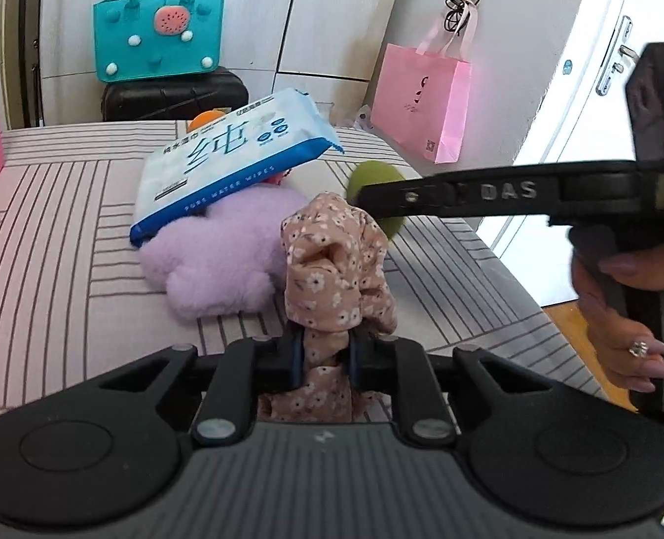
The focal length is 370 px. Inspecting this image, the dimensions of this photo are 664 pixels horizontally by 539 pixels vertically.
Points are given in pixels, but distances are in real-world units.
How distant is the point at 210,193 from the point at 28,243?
11.7 centimetres

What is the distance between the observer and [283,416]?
0.107 m

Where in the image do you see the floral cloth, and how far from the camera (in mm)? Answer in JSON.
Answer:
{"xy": [337, 272], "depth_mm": 116}

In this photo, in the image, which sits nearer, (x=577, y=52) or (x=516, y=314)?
(x=516, y=314)

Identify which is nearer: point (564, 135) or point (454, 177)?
point (454, 177)

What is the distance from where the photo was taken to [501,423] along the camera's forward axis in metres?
0.061

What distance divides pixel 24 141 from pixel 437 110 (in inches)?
31.94

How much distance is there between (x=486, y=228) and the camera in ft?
2.737

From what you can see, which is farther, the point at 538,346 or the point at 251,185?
the point at 538,346

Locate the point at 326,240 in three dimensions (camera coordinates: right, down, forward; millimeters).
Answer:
(-2, -9, 119)

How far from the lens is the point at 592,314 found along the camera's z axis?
5.62 inches

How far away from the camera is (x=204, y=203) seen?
181mm

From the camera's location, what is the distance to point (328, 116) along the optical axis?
46.00 inches

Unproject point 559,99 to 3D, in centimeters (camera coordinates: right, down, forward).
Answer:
(48.5, -34.4, 60.7)

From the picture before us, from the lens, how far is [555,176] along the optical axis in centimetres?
10.7

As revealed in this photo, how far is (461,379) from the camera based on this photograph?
88 mm

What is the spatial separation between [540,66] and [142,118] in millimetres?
864

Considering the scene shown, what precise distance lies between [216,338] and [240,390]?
92mm
